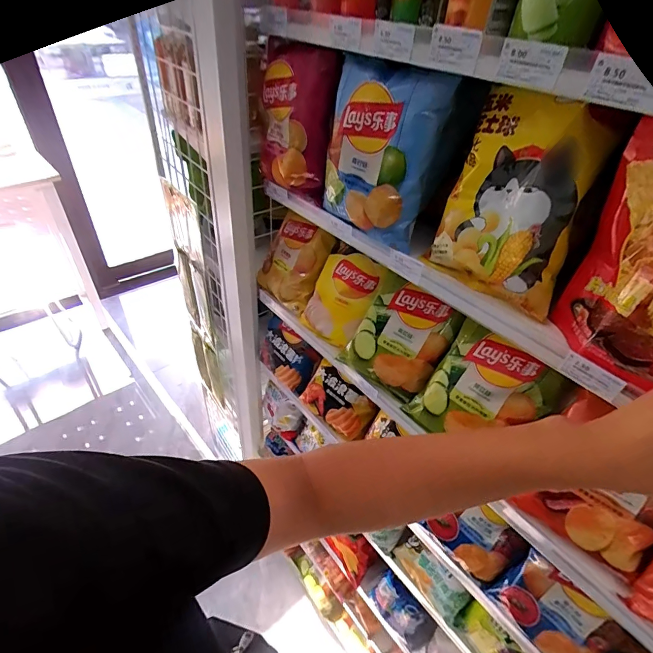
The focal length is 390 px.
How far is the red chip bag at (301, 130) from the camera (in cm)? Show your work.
Endpoints: (306, 44), (284, 188)
Actual size: about 21.0 cm
Apparent size = sqrt((306 - 284)^2 + (188 - 44)^2) = 146 px
Distance from the camera = focal length * actual size / apparent size = 390 * 21.0 / 146 = 56.1 cm
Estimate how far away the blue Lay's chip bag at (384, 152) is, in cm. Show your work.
Endpoints: (418, 69), (382, 244)
Actual size: about 21.9 cm
Apparent size = sqrt((418 - 382)^2 + (244 - 69)^2) = 179 px
Distance from the camera = focal length * actual size / apparent size = 390 * 21.9 / 179 = 47.7 cm
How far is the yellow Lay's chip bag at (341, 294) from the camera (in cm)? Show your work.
Endpoints: (368, 257), (315, 334)
Actual size: about 16.0 cm
Apparent size = sqrt((368 - 315)^2 + (334 - 257)^2) = 93 px
Distance from the camera = focal length * actual size / apparent size = 390 * 16.0 / 93 = 67.1 cm
